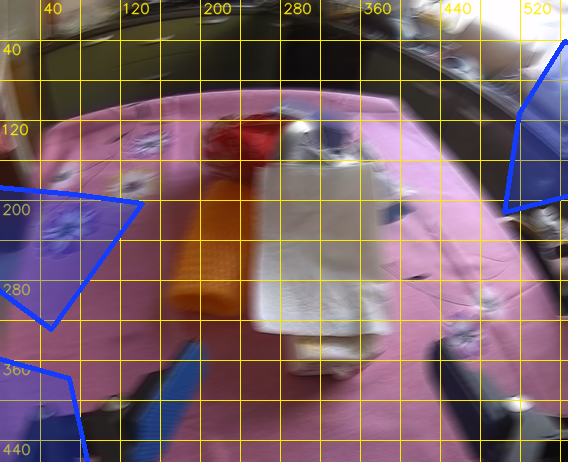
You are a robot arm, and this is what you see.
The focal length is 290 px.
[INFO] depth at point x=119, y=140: 35cm.
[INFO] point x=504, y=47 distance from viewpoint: 81cm.
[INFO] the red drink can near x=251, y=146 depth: 24cm.
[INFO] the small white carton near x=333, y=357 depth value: 16cm.
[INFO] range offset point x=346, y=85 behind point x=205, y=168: 79cm.
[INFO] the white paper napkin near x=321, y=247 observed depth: 20cm.
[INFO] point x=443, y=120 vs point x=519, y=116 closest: Point x=519, y=116.
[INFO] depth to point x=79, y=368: 16cm.
